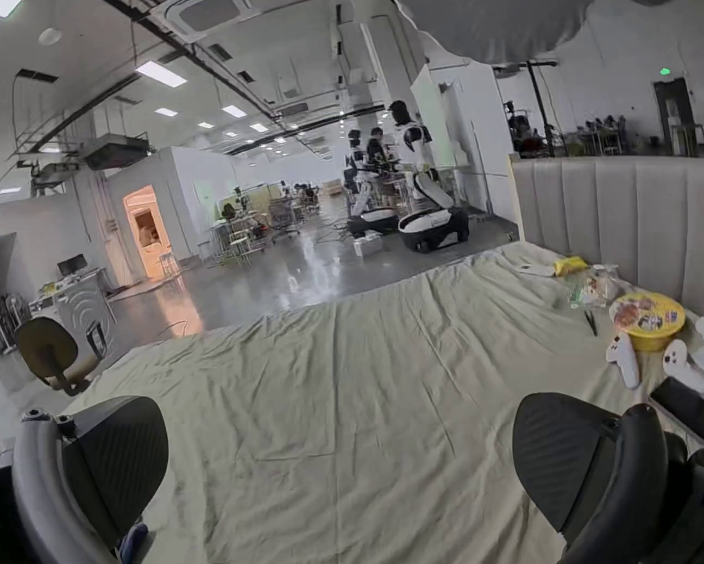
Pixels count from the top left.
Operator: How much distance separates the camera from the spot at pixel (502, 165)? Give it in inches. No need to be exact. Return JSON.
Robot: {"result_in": 109}
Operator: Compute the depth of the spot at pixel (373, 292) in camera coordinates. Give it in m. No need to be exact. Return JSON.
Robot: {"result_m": 1.22}
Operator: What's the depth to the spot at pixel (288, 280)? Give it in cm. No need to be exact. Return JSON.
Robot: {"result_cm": 371}
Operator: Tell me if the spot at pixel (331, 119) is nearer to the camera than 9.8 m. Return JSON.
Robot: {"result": true}
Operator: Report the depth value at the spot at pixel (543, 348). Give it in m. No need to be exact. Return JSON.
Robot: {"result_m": 0.61}
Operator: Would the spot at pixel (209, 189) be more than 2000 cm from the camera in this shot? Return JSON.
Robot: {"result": false}
